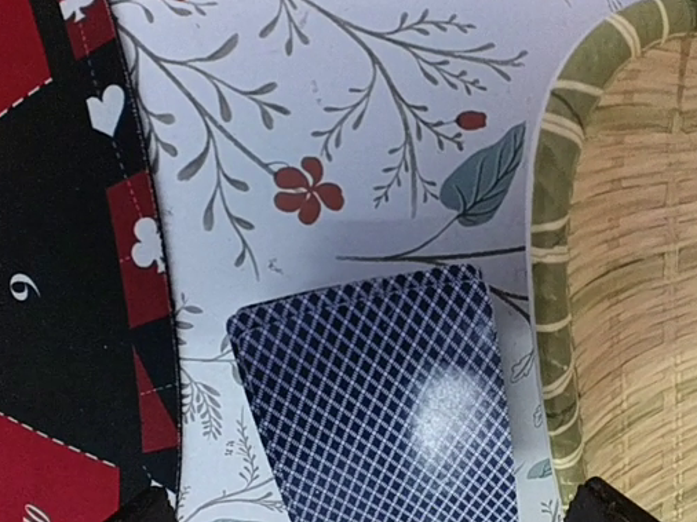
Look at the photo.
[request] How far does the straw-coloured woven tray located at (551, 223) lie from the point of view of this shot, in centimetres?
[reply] ~9.1cm
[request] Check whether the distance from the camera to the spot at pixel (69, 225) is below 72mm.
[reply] no
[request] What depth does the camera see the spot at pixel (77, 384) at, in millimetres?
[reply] ~140mm
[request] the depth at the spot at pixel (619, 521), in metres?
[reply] ~0.068m
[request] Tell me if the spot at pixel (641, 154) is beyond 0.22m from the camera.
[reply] no
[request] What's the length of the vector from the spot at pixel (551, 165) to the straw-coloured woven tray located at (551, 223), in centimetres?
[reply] ~1.2cm
